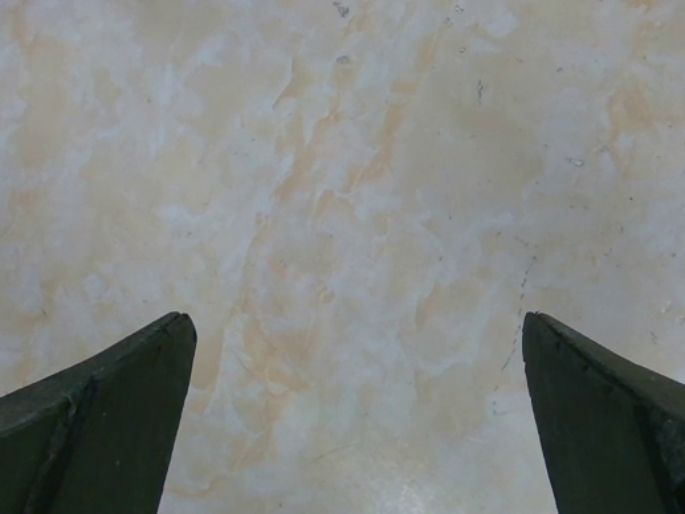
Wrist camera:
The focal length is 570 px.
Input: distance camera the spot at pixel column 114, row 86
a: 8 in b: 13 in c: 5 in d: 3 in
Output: b
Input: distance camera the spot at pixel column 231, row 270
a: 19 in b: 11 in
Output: b
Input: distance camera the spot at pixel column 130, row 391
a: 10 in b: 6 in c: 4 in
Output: c
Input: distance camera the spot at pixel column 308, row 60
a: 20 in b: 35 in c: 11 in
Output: c
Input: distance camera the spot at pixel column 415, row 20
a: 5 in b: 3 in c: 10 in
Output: c
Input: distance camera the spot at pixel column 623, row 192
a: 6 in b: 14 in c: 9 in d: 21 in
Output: c
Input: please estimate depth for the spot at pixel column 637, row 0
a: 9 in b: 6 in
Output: a
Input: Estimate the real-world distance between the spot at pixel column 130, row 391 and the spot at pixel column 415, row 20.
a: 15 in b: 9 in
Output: b
